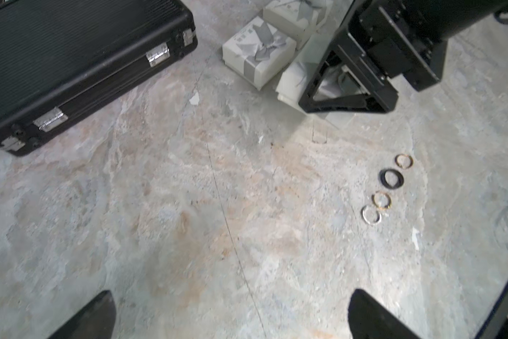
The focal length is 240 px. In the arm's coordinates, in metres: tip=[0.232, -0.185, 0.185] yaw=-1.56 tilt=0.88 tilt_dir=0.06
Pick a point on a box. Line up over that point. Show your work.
Box: pixel (260, 49)
Where the gripper would land: (242, 282)
Gap right in the image ≈ 0.032 m
Gap up in the image ≈ 0.268 m
Image right, in the arm's axes = (cos(yaw), sin(yaw)) = (cos(-1.56), sin(-1.56)) = (0.011, -1.000)
Image up, in the arm's axes = (-sin(yaw), cos(yaw)) = (1.000, 0.011)
Move = gap right * image right + gap up * image up = 0.032 * (0.011, -1.000) + 0.268 * (1.000, 0.011) = (0.268, -0.029) m
Target = tip + move = (0.232, -0.185) + (0.268, -0.029) = (0.500, -0.214) m
Length of the move = sqrt(0.268^2 + (-0.029)^2) = 0.270 m
Lined up before moving (within 0.02 m)? 0.270 >= 0.02, so no
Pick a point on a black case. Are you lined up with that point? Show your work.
Black case: pixel (72, 43)
Where the gripper would land: (242, 282)
Gap right in the image ≈ -0.217 m
Gap up in the image ≈ 0.269 m
Image right, in the arm's axes = (cos(yaw), sin(yaw)) = (cos(-1.56), sin(-1.56)) = (0.011, -1.000)
Image up, in the arm's axes = (-sin(yaw), cos(yaw)) = (1.000, 0.011)
Move = gap right * image right + gap up * image up = -0.217 * (0.011, -1.000) + 0.269 * (1.000, 0.011) = (0.267, 0.220) m
Target = tip + move = (0.232, -0.185) + (0.267, 0.220) = (0.499, 0.035) m
Length of the move = sqrt(0.267^2 + 0.220^2) = 0.346 m
Lined up (within 0.02 m)? 0.346 >= 0.02, so no
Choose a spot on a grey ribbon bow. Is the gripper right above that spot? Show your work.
Grey ribbon bow: pixel (310, 3)
Where the gripper would land: (242, 282)
Gap right in the image ≈ 0.110 m
Gap up in the image ≈ 0.349 m
Image right, in the arm's axes = (cos(yaw), sin(yaw)) = (cos(-1.56), sin(-1.56)) = (0.011, -1.000)
Image up, in the arm's axes = (-sin(yaw), cos(yaw)) = (1.000, 0.011)
Move = gap right * image right + gap up * image up = 0.110 * (0.011, -1.000) + 0.349 * (1.000, 0.011) = (0.350, -0.106) m
Target = tip + move = (0.232, -0.185) + (0.350, -0.106) = (0.582, -0.291) m
Length of the move = sqrt(0.350^2 + (-0.106)^2) = 0.366 m
Lined up (within 0.02 m)? 0.366 >= 0.02, so no
